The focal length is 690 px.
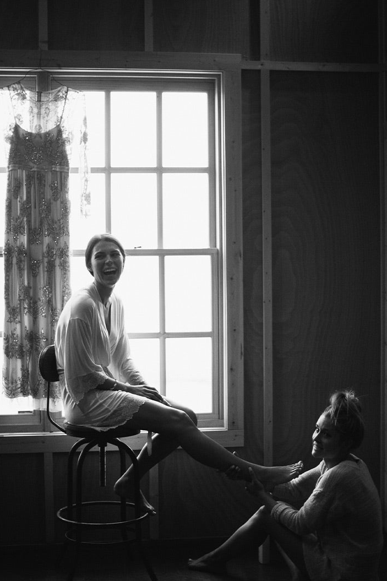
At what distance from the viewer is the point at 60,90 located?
372cm

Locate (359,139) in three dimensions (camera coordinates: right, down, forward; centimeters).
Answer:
(95, -87, 397)

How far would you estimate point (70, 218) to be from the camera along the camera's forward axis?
3.73m

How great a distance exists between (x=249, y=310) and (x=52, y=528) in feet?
5.25

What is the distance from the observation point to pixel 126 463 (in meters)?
3.80

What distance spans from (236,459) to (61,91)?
2.13 metres

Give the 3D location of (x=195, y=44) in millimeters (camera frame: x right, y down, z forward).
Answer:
(9, -1374, 3853)

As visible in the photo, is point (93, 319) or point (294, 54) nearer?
point (93, 319)

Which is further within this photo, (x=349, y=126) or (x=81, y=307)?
(x=349, y=126)

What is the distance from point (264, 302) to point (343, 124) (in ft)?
3.67

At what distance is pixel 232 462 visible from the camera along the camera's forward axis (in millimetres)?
3106

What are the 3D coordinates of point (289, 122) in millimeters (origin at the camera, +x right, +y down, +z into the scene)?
(546, -951, 3915)

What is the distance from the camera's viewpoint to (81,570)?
3371mm

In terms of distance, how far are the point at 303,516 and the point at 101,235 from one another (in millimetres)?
1630

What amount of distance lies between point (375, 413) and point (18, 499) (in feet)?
6.71

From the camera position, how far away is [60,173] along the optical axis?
12.1ft

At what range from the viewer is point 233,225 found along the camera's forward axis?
12.6ft

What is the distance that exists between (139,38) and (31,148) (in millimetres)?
864

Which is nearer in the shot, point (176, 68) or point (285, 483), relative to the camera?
point (285, 483)

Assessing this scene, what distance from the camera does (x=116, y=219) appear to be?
3.91 meters

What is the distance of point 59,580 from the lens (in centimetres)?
326
